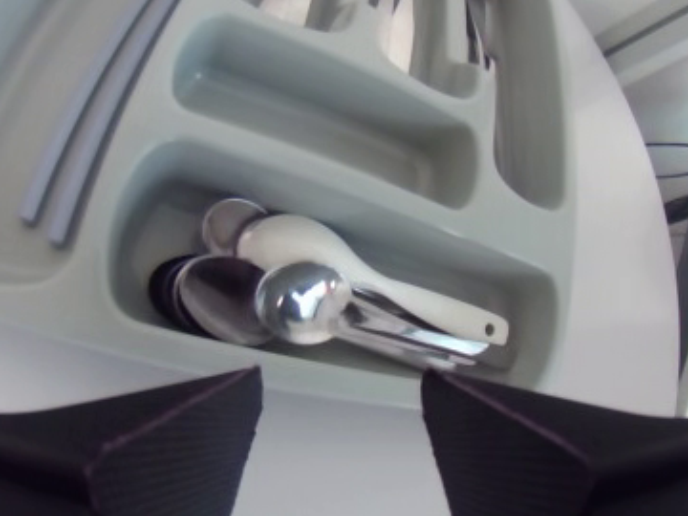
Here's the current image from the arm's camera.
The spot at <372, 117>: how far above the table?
2.5 centimetres.

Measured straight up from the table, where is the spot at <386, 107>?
3.3 centimetres.

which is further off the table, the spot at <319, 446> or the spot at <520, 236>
The spot at <520, 236>.

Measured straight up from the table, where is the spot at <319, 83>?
3.0 centimetres.

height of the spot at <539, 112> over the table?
3.4 centimetres.

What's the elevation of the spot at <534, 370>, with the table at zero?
2.8 centimetres.

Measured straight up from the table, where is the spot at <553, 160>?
4.0 centimetres.

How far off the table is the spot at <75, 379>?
0.0 centimetres.

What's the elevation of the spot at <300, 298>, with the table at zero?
2.5 centimetres.

